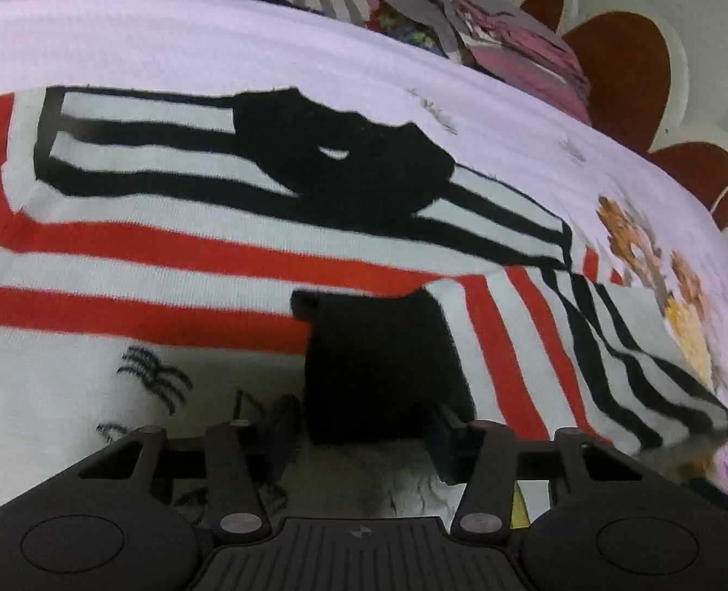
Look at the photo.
> Please compute the straight-line distance between the black cuff at (x=378, y=366) and the spot at pixel (x=51, y=208). I need it in cm. Roughly is fine. Answer in a sentence.
The distance of the black cuff at (x=378, y=366) from the spot at pixel (x=51, y=208) is about 17 centimeters.
> Where in the image do you see the pink flowered bedsheet, and how far from the camera (in cm)?
(x=197, y=39), 26 centimeters
> Give a pixel on a red-brown scalloped headboard, and its distance along the optical axis in cm.
(x=623, y=72), 102 centimeters
